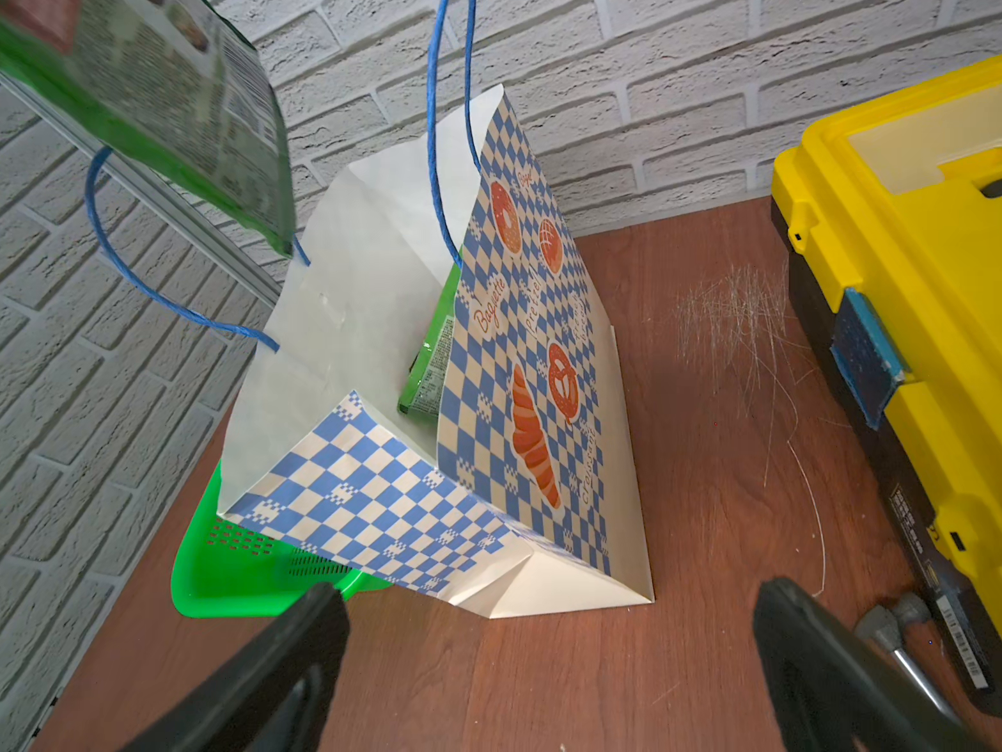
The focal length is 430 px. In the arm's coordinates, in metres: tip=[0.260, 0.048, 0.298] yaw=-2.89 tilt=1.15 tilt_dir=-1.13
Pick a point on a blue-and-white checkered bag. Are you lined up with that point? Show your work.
Blue-and-white checkered bag: pixel (524, 383)
Where the gripper would land if lowered vertically: (708, 681)
Gap right in the picture: about -0.051 m
Gap up in the picture: about 0.115 m
Picture right, in the arm's axes = (cos(yaw), sin(yaw)) = (cos(-2.89), sin(-2.89)) = (-0.969, -0.249)
Picture up, in the arm's axes = (-sin(yaw), cos(yaw)) = (0.249, -0.969)
Move = gap right * picture right + gap up * picture up = -0.051 * (-0.969, -0.249) + 0.115 * (0.249, -0.969) = (0.078, -0.099) m
New position = tip + move = (0.260, 0.048) + (0.078, -0.099) = (0.338, -0.051) m
Length of the move = sqrt(0.078^2 + (-0.099)^2) = 0.126 m
Lined up (within 0.02 m)? 0.126 >= 0.02, so no
